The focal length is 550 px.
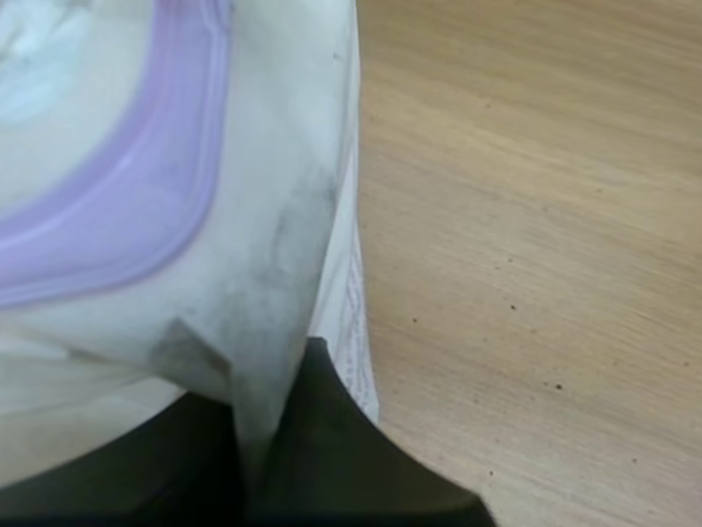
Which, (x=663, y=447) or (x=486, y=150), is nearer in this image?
(x=663, y=447)

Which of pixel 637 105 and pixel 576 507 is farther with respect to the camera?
pixel 637 105

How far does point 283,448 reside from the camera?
7.6cm

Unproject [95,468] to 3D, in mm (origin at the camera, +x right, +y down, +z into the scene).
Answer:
(-32, 25, 68)

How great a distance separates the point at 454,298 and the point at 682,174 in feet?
0.32

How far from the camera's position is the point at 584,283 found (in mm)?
171

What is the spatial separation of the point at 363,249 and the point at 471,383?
0.164ft

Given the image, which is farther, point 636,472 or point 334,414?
point 636,472

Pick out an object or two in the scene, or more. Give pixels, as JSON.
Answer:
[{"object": "purple ring", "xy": [195, 85]}]

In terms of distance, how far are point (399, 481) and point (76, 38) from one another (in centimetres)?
19.4

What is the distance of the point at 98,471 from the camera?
67 millimetres

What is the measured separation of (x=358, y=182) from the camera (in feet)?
0.58

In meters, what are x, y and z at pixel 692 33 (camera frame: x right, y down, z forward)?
(0.134, -0.090, 0.213)

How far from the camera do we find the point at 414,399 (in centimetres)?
15.3

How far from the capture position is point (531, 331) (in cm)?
16.4

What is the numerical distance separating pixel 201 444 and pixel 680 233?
16.8cm

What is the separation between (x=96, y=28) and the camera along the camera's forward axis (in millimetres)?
191

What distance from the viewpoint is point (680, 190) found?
0.610ft
